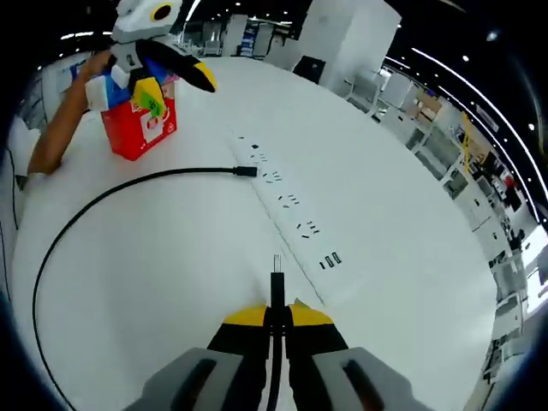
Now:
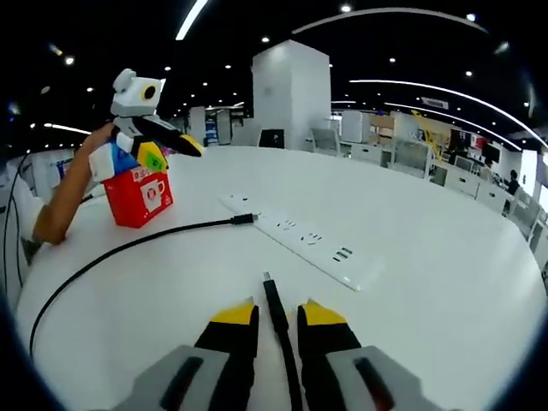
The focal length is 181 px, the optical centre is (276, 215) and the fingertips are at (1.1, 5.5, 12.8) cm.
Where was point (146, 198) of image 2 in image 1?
[146, 128]
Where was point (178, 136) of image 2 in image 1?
[192, 65]
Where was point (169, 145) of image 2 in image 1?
[180, 73]
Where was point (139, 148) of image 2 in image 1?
[135, 86]
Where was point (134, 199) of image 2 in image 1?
[132, 130]
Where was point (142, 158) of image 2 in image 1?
[138, 98]
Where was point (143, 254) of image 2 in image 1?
[137, 199]
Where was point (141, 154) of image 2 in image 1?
[137, 93]
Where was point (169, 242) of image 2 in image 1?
[163, 188]
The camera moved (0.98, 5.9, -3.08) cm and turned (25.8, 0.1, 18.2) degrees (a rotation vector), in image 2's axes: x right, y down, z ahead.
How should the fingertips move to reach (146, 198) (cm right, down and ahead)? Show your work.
Same point in image 1: (146, 128)
Lens distortion: too large to triangulate
Estimated depth: about 24.5 cm
Right of the camera: about -21.5 cm
Down from the camera: about -3.0 cm
From the fingertips = (right, down, depth) - fingertips = (-21.5, -3.0, 24.5) - (1.1, 5.5, 12.8) = (-22.6, -8.5, 11.7) cm
Would closing now pinch that exact spot? no
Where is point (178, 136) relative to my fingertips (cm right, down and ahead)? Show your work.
Same point in image 1: (192, 65)
Lens distortion: too large to triangulate
Estimated depth: about 23.2 cm
Right of the camera: about -15.1 cm
Down from the camera: about -12.3 cm
From the fingertips = (right, down, depth) - fingertips = (-15.1, -12.3, 23.2) - (1.1, 5.5, 12.8) = (-16.2, -17.8, 10.4) cm
Would closing now pinch that exact spot? no
